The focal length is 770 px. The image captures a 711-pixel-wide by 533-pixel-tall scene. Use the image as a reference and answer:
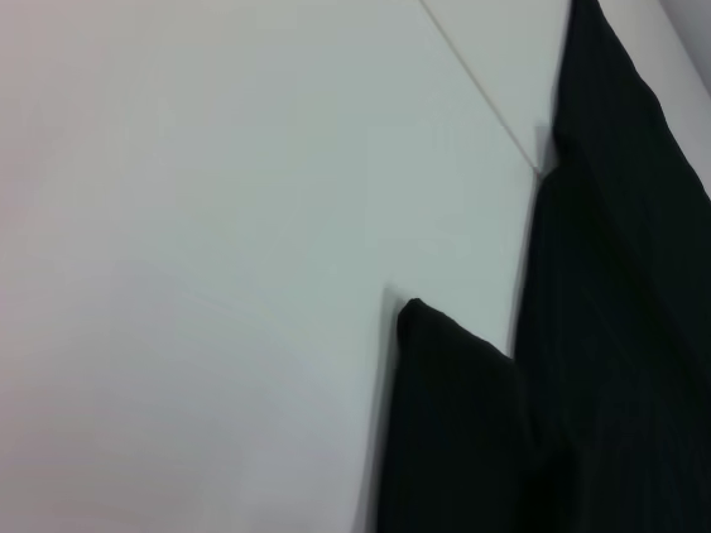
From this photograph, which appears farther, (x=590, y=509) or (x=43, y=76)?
(x=590, y=509)

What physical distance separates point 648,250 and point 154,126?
393mm

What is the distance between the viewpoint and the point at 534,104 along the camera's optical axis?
45.0cm

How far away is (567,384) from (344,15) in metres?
0.190

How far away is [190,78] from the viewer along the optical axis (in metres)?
0.222

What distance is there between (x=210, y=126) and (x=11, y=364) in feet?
0.315

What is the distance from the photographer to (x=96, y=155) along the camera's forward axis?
18.6 cm

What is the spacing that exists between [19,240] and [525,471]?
8.17 inches

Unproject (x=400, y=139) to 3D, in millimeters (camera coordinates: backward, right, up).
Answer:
(-312, 18, 51)

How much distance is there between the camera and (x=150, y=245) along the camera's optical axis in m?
0.190

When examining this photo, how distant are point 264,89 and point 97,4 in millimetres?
61

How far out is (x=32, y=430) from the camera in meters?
0.151

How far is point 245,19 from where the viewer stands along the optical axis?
254mm

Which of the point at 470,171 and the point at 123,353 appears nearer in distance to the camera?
the point at 123,353

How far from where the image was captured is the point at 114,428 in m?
0.166

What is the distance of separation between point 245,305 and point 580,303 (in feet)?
0.782

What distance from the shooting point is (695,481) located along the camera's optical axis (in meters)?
0.444

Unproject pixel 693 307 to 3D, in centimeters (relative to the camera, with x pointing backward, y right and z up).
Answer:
(-55.1, 23.6, -2.9)

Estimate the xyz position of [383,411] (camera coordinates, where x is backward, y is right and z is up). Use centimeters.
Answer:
(-24.4, 0.9, -4.6)

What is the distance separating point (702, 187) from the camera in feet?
2.270

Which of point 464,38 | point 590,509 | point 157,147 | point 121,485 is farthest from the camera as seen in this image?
point 464,38

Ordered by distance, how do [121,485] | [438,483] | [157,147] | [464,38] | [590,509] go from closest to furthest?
[121,485] → [157,147] → [438,483] → [590,509] → [464,38]

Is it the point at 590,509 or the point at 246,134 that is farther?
the point at 590,509
